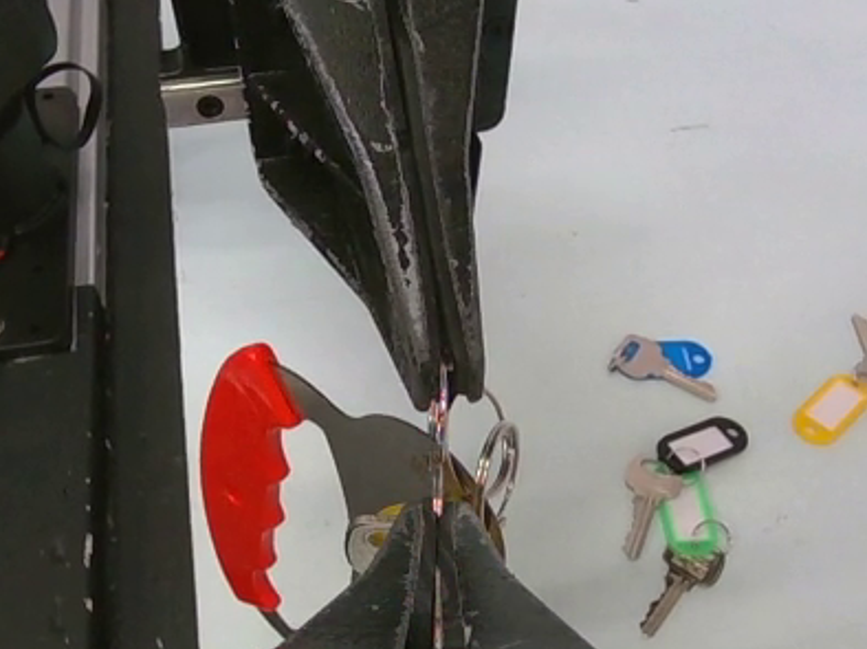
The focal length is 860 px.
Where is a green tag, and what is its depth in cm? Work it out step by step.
Pixel: (692, 529)
Edges: (680, 495), (703, 557)
Size in pixels = √((703 − 680)² + (557 − 495)²) = 66 px
Actual size ≈ 2.9 cm
Depth = focal length × actual size ÷ size in pixels = 860 × 2.9 ÷ 66 = 37.8 cm
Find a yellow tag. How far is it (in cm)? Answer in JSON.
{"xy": [835, 408], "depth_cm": 40.6}
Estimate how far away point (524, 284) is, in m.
0.446
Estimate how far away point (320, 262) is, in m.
0.450
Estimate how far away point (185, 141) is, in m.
0.502
